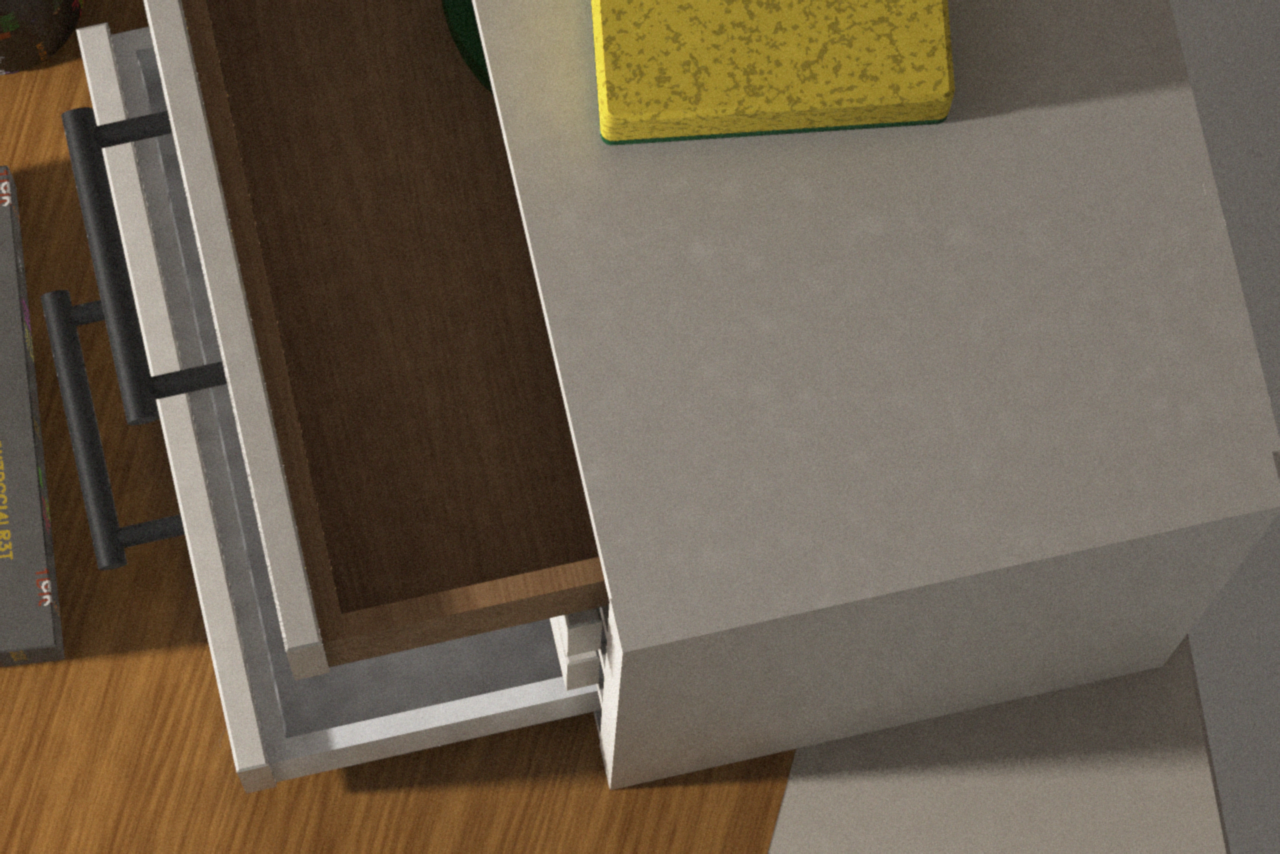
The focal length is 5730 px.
Q1. How far is the surface at 62,689 located from the surface at 1088,139 (feet)? Number only.
A1. 1.8

Q2. How far is the surface at 1210,118 located from the surface at 357,662 (feet)? Number only.
A2. 2.9

Q3. How far is the surface at 1102,177 located from the surface at 205,201 (feet)? Number only.
A3. 1.0

Q4. How far is the surface at 62,689 from me, looking through this camera (feet)? Number only.
A4. 7.2

Q5. Compute the depth of the surface at 1210,118 in camera coordinates. Measure in feet. Number only.
A5. 9.6

Q6. Check whether the distance from the camera to the surface at 1088,139 is below 4 ft.
A6. no

Q7. Is the surface at 357,662 out past 10 ft from the camera?
A7. no

Q8. The surface at 165,413 is how far from the camera (feet)? Number only.
A8. 7.0

